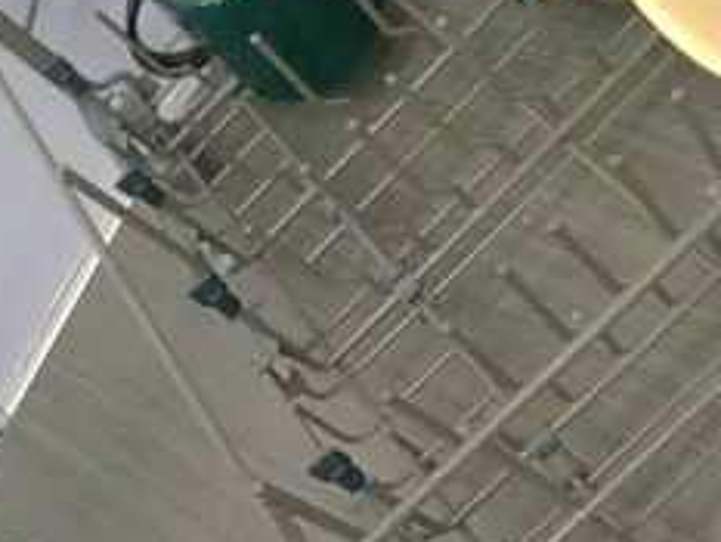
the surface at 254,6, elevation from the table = 104 mm
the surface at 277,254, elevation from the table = 20 mm
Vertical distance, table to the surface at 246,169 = 25 mm
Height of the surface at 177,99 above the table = 27 mm
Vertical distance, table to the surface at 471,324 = 0 mm
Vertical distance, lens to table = 450 mm
